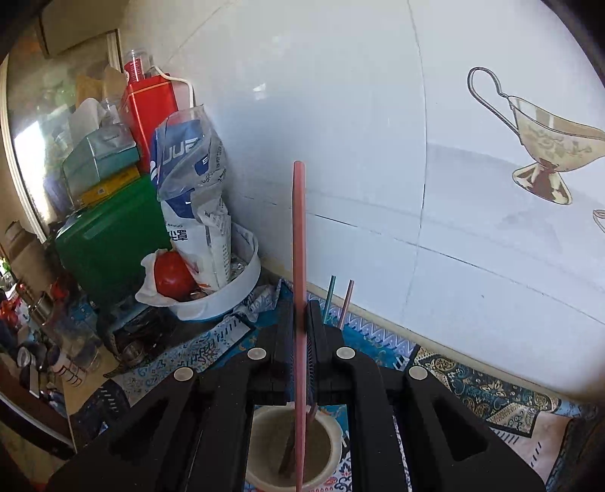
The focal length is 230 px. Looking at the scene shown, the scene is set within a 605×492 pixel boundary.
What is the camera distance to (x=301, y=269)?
127 millimetres

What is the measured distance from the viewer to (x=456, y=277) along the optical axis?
182mm

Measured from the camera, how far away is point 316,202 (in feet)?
0.86

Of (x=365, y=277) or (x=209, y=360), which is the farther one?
(x=209, y=360)

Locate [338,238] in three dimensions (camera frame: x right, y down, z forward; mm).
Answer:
(51, -13, 271)

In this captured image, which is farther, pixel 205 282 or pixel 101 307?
pixel 101 307

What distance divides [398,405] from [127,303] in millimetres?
477

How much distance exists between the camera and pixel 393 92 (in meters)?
0.14

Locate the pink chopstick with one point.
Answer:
(299, 242)

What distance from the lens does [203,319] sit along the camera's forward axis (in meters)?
0.32

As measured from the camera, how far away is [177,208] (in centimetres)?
23.4

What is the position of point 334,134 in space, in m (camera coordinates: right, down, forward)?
(0.036, -0.107, 0.195)

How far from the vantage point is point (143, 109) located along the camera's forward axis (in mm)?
307

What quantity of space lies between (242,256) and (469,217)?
0.32m

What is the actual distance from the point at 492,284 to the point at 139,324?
0.49 meters

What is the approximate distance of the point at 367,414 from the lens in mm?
50

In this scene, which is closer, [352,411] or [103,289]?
[352,411]

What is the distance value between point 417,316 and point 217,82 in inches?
15.73
